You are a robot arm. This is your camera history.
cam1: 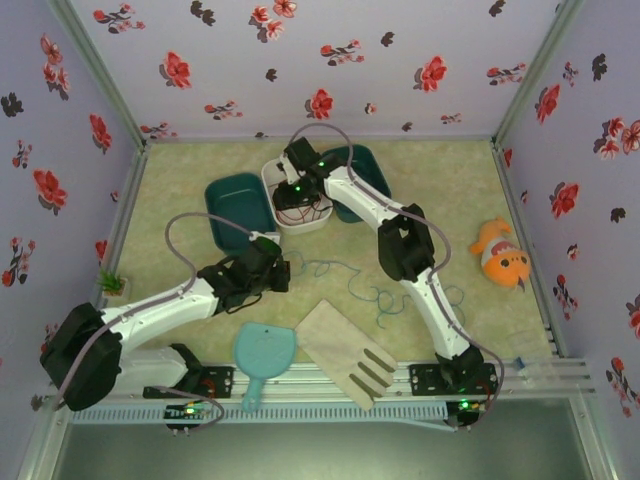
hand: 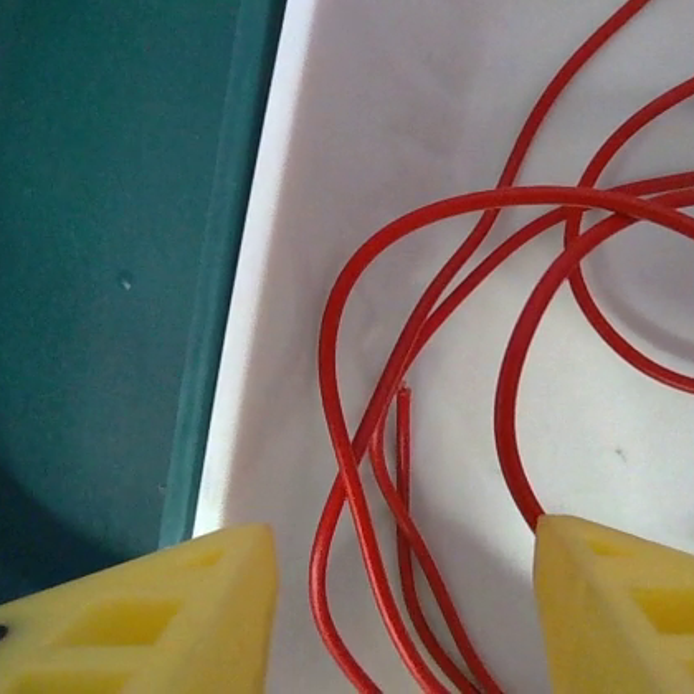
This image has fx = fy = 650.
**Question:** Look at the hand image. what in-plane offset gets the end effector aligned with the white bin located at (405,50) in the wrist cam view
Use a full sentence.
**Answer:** To aim the arm at the white bin located at (405,50), jog it 0.1 cm to the right and 6.4 cm up.

